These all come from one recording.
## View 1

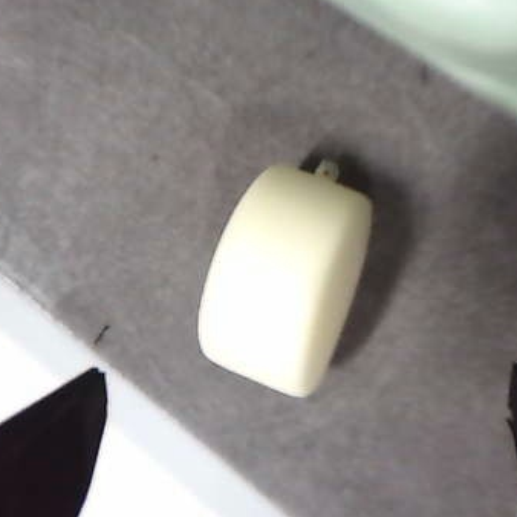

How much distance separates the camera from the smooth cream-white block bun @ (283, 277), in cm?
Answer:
18.1 cm
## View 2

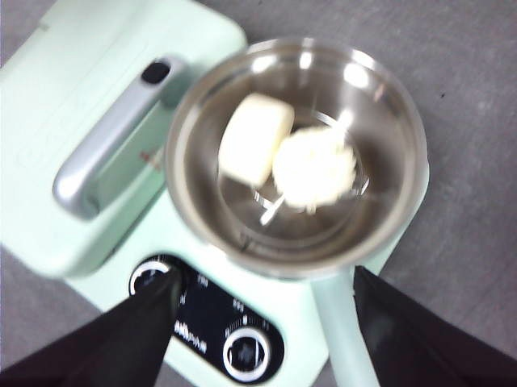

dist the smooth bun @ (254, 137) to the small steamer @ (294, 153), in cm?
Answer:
2.8 cm
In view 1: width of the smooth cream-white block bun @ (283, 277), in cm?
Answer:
4.2 cm
